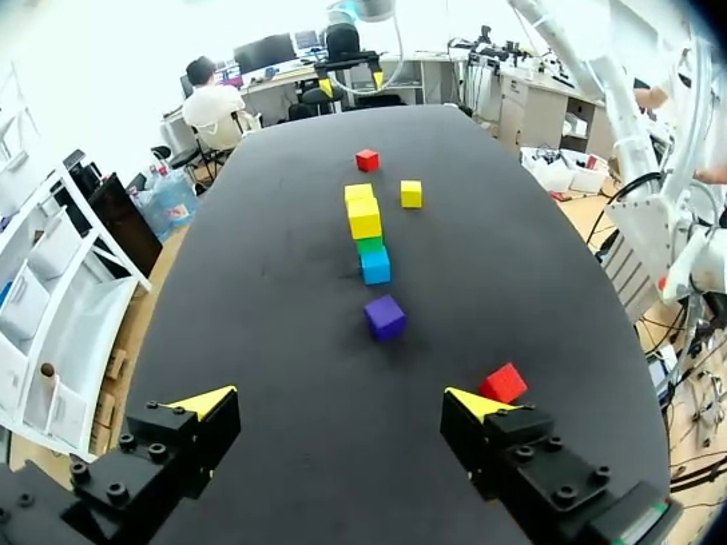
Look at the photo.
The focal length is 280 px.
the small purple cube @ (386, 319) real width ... 3 centimeters.
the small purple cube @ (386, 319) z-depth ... 26 centimeters.
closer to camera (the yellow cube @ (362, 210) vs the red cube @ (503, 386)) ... The red cube.
